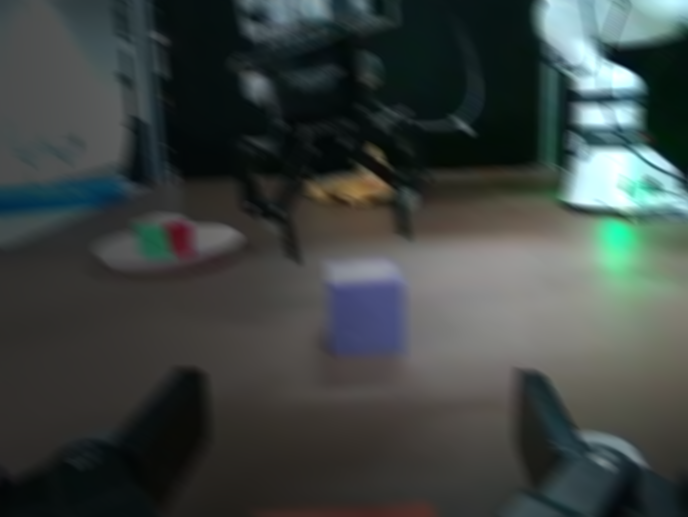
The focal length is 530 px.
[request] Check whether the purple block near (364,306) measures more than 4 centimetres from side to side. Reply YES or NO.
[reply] YES
